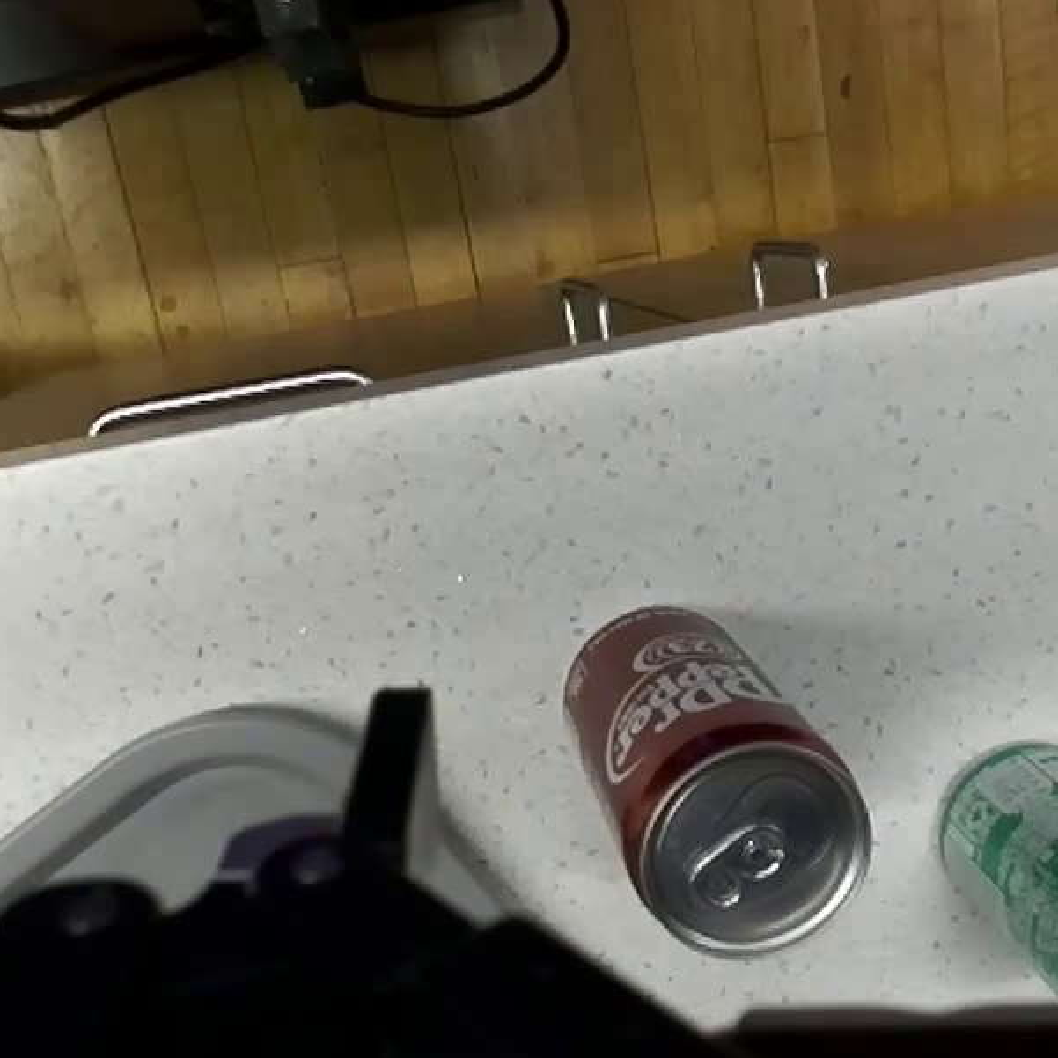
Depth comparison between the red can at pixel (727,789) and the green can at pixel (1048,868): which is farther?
The farther one is the green can.
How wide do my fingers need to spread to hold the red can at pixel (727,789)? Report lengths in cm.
About 5 cm across.
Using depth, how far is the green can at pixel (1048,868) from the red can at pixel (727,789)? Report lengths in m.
The distance is about 0.12 m.
